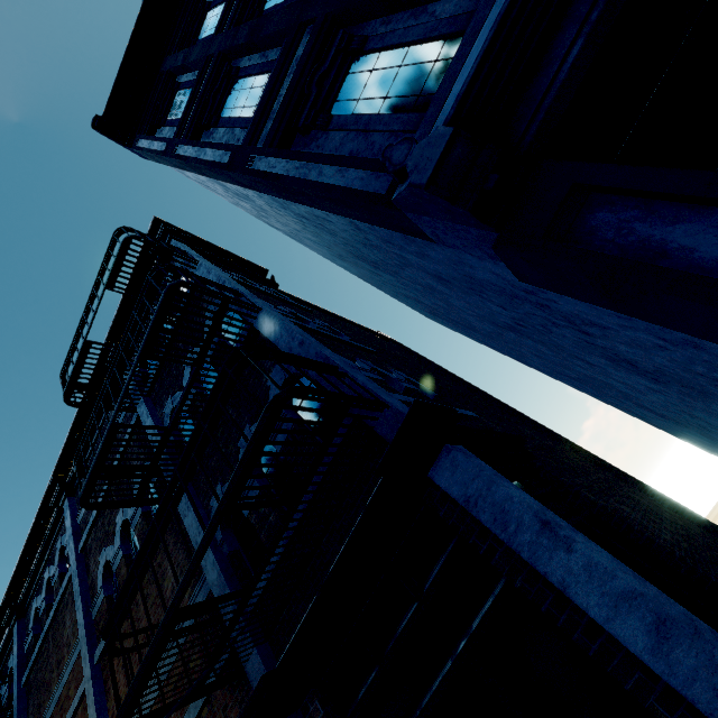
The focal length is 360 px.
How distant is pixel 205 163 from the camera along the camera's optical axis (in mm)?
5020

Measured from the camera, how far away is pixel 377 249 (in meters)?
5.16

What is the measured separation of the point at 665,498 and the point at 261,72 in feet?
38.4

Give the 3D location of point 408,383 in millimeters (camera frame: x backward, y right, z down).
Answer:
(-5906, 821, 397)

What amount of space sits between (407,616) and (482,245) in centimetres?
311

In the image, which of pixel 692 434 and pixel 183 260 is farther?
pixel 692 434

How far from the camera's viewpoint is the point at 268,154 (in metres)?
3.87

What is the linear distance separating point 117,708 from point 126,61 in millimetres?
11242

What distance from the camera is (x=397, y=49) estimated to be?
10.3 ft

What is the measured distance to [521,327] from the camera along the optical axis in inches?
215

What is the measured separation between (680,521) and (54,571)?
1394 centimetres

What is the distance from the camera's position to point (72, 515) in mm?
8672

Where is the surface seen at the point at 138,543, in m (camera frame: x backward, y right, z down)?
(-6.36, -3.91, 3.27)

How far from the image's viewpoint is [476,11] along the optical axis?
2545mm

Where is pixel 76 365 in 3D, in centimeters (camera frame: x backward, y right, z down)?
(-630, -495, 11)

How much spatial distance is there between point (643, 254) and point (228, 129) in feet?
18.6

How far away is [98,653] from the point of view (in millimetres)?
6301

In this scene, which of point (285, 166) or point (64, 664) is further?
point (64, 664)

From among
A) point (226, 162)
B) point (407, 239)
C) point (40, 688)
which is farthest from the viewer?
point (40, 688)

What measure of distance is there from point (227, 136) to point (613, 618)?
663cm

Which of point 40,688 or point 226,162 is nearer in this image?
point 226,162

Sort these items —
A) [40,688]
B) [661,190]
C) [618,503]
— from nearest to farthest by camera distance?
[661,190], [618,503], [40,688]

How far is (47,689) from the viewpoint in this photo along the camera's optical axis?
25.2 ft
